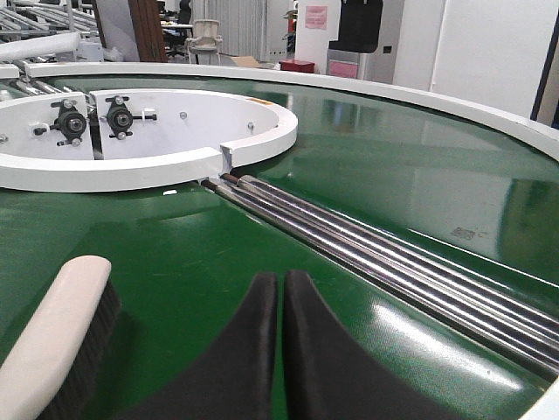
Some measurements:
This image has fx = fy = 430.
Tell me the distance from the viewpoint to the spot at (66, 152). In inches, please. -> The spot at (66, 152) lies at roughly 39.5 inches from the camera.
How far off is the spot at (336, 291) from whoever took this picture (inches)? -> Along the camera's viewing axis, the spot at (336, 291) is 16.1 inches out.
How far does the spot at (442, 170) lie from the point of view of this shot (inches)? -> Measured from the camera, the spot at (442, 170) is 30.0 inches away.
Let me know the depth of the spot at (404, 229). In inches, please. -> By my estimate, the spot at (404, 229) is 21.4 inches from the camera.
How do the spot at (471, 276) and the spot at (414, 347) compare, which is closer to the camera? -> Of the spot at (471, 276) and the spot at (414, 347), the one in front from the camera's view is the spot at (414, 347).
